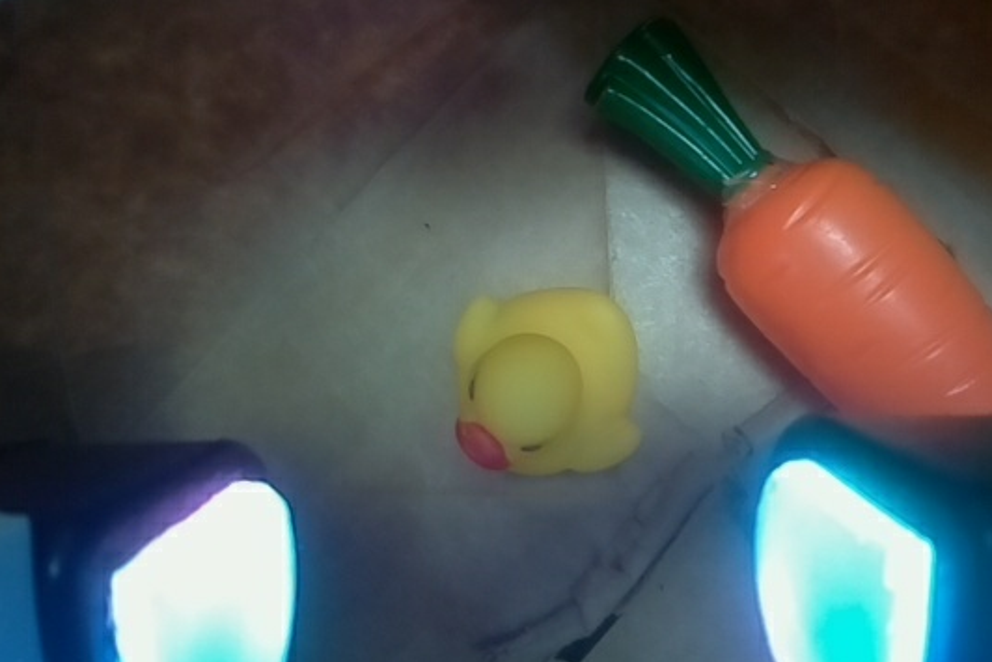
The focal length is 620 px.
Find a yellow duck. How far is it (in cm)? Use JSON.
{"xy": [547, 357], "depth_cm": 9.5}
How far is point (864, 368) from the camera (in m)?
0.092
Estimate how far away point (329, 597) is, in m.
0.117
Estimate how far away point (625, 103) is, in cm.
10.7
